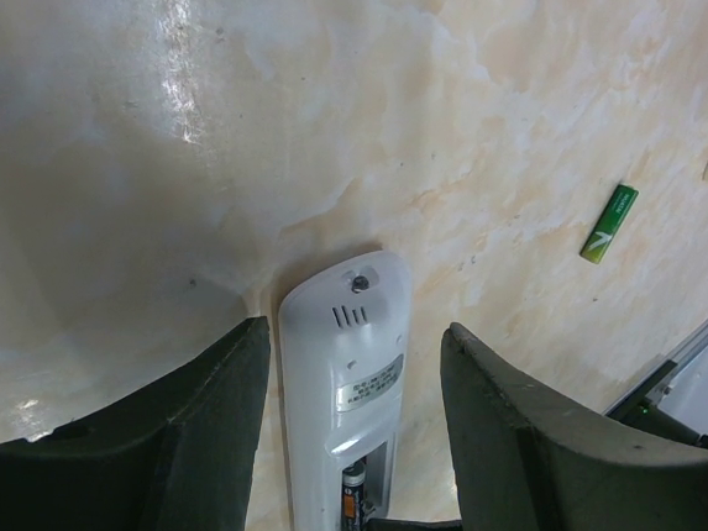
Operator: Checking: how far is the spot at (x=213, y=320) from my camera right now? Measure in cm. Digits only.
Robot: 14.3
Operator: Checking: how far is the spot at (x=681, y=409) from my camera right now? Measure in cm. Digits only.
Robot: 82.9
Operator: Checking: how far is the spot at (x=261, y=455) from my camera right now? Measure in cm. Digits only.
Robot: 18.6
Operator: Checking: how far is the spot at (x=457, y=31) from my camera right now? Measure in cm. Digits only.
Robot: 15.3
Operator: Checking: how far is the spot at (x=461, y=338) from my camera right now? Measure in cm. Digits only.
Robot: 12.8
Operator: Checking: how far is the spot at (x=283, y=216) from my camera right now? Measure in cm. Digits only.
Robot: 14.2
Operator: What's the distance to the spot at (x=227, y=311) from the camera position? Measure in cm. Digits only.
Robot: 14.6
